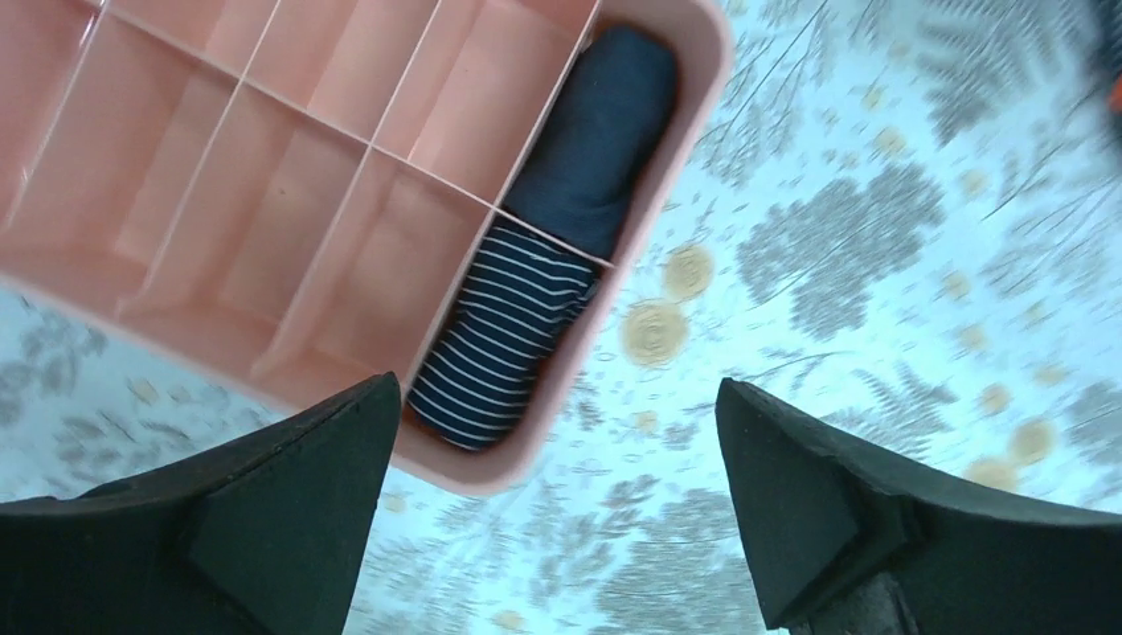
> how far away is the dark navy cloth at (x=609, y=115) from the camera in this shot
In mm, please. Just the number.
260
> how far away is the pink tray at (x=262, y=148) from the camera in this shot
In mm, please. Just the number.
287
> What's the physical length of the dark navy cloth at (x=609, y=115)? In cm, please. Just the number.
10.2
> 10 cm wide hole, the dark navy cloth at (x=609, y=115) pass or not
Yes
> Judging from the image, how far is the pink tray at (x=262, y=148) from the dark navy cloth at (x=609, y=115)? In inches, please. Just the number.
6.9
